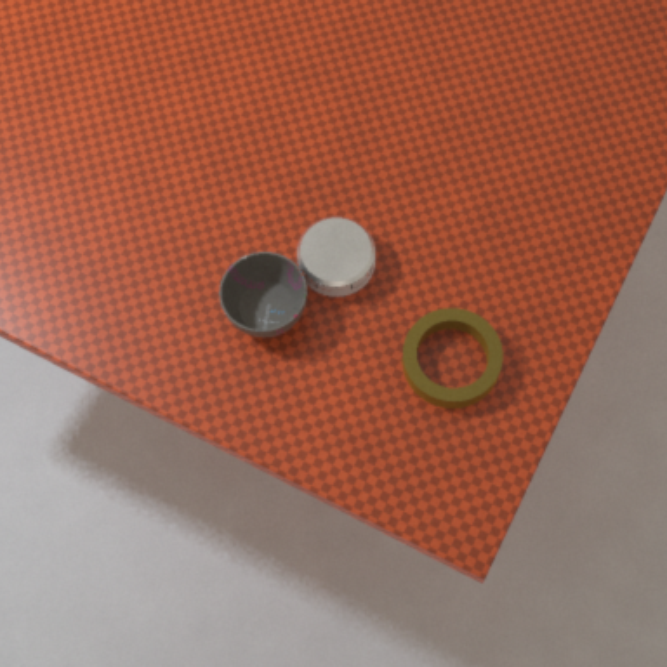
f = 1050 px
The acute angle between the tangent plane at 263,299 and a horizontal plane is 0°.
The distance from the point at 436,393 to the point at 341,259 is 17.9 centimetres.
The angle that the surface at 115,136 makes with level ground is 0°.
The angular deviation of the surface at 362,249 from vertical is 87°.
